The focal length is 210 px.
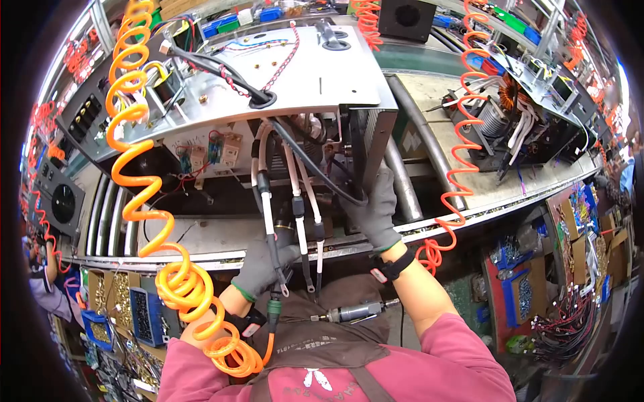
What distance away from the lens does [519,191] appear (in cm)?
48.0

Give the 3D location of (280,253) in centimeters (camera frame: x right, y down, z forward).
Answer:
(-8.8, 8.7, 32.6)

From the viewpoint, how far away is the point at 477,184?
48.5cm

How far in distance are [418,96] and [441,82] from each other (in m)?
0.194

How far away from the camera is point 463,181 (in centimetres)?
49.3

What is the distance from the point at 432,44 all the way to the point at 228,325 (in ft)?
4.863

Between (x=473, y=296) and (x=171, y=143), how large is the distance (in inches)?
59.82

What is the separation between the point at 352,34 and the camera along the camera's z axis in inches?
10.24

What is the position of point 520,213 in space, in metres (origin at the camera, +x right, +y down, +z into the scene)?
(1.072, 0.071, 0.820)

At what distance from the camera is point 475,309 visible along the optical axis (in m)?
0.947

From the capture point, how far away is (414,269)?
0.320 m

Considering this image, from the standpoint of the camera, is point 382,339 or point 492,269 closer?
point 382,339

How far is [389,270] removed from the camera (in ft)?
1.096

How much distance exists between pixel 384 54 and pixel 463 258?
120.8cm

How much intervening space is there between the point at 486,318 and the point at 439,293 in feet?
3.812

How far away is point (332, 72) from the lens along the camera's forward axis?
20.1 cm

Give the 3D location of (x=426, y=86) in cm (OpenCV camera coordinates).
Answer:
(36.2, -44.6, 65.9)

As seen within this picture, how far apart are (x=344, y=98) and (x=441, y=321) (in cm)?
32.3

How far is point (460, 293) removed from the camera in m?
1.015
